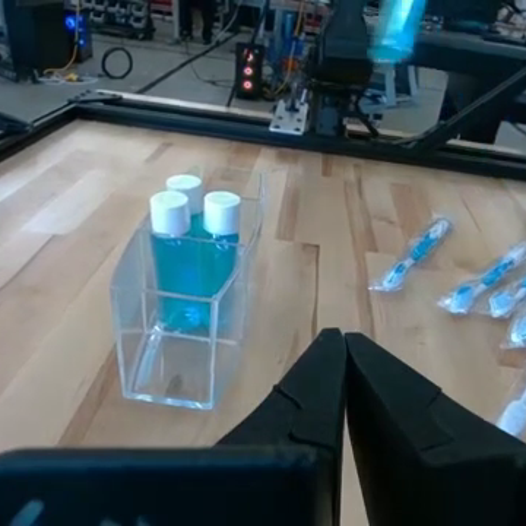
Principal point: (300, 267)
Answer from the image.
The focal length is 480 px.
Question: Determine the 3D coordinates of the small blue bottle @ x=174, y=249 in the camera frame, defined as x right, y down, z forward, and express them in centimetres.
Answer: (-7.3, -1.0, 27.4)

